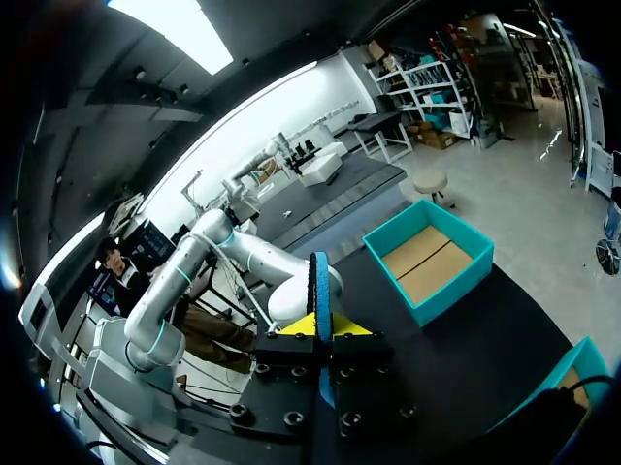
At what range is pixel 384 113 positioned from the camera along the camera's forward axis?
10.641 ft

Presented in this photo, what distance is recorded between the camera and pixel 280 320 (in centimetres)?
25.4

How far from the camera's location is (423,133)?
9.834 feet

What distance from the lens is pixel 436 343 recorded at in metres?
0.459

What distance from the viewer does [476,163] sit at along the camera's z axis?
206.6 centimetres

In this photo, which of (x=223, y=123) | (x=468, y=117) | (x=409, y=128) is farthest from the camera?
(x=223, y=123)

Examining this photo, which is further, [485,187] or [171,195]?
[171,195]

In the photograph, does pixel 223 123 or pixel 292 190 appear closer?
pixel 292 190

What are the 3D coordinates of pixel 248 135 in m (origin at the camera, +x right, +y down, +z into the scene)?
(-1.742, -2.341, 3.959)

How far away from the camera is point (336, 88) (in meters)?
3.786

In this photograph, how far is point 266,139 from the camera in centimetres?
408.8

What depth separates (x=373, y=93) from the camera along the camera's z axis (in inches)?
148.95

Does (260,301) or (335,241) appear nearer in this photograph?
(260,301)

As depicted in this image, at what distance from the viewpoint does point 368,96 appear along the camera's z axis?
3.885 m

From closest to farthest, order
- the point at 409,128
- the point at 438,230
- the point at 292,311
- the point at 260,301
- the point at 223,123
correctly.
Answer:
the point at 292,311 → the point at 438,230 → the point at 260,301 → the point at 409,128 → the point at 223,123

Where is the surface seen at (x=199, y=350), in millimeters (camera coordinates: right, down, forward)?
(-1046, 926, 1259)

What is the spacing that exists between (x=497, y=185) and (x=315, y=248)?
211.3 centimetres

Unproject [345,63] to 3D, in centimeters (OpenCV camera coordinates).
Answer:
(46.7, -409.0, 343.6)

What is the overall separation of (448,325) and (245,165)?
1.541 m

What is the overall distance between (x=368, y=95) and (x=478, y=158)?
3.067 m

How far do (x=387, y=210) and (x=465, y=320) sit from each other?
3.421 feet

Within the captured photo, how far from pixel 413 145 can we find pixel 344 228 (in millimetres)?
3109

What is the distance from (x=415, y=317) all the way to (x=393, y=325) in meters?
0.107
